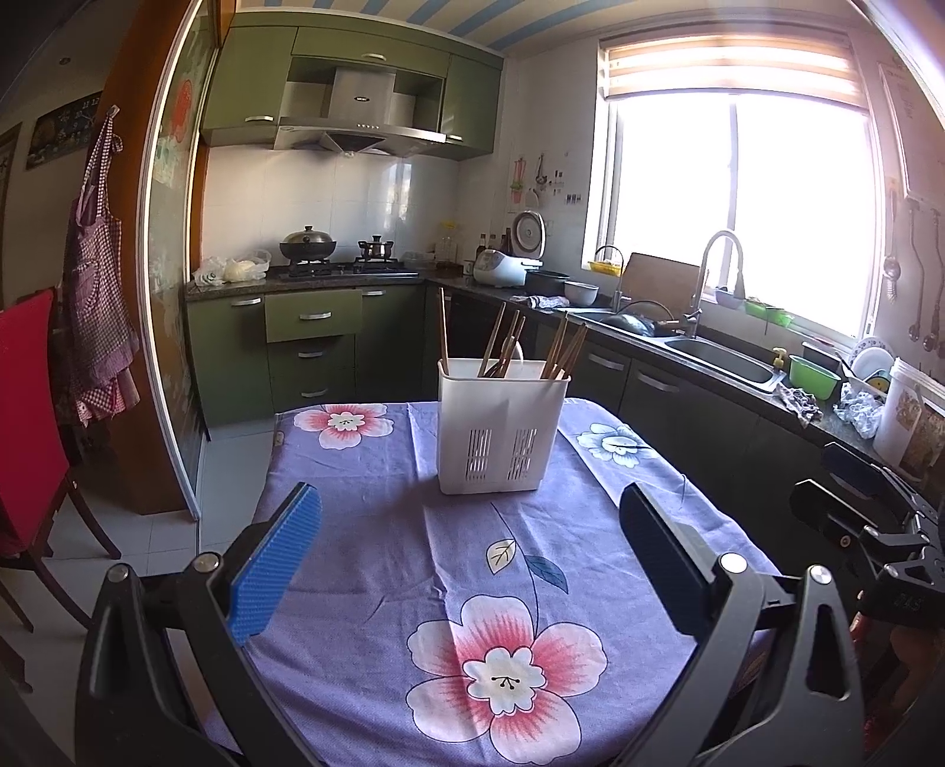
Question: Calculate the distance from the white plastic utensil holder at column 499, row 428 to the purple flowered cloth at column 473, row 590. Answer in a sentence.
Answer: I'd say 179 mm.

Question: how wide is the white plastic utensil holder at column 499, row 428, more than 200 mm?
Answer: no

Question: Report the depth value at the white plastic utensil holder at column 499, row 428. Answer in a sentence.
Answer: It's roughly 404 mm from the lens.

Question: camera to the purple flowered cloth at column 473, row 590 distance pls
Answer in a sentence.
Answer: It's roughly 304 mm from the lens.

